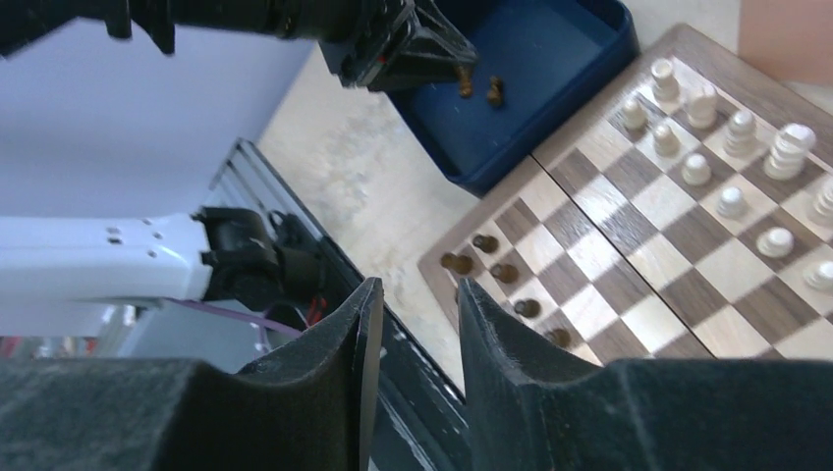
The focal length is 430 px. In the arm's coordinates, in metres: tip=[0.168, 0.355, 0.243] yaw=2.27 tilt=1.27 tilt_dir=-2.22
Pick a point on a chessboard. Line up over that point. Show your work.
Chessboard: at (646, 245)
Where the gripper would land: (584, 330)
Error right in the picture ≈ 0.049 m
Error up in the picture ≈ 0.055 m
Picture right, in the arm's axes = (cos(yaw), sin(yaw)) = (cos(2.27), sin(2.27)) = (-0.644, 0.765)
Picture up, in the arm's axes = (-sin(yaw), cos(yaw)) = (-0.765, -0.644)
Move = error right × picture right + error up × picture up = 0.049 × (-0.644, 0.765) + 0.055 × (-0.765, -0.644) = (-0.074, 0.002) m
Target = tip + move = (0.168, 0.355) + (-0.074, 0.002) = (0.094, 0.357) m
Length of the move = √((-0.074)² + 0.002²) = 0.074 m
Lined up before moving (within 0.02 m)? 0.074 ≥ 0.02, so no
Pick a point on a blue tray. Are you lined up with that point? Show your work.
Blue tray: at (556, 46)
Where the gripper would land: (584, 330)
Error right in the picture ≈ 0.001 m
Error up in the picture ≈ 0.257 m
Picture right, in the arm's axes = (cos(yaw), sin(yaw)) = (cos(2.27), sin(2.27)) = (-0.644, 0.765)
Picture up, in the arm's axes = (-sin(yaw), cos(yaw)) = (-0.765, -0.644)
Move = error right × picture right + error up × picture up = 0.001 × (-0.644, 0.765) + 0.257 × (-0.765, -0.644) = (-0.197, -0.165) m
Target = tip + move = (0.168, 0.355) + (-0.197, -0.165) = (-0.029, 0.190) m
Length of the move = √((-0.197)² + (-0.165)²) = 0.257 m
Lined up (within 0.02 m)? 0.257 ≥ 0.02, so no
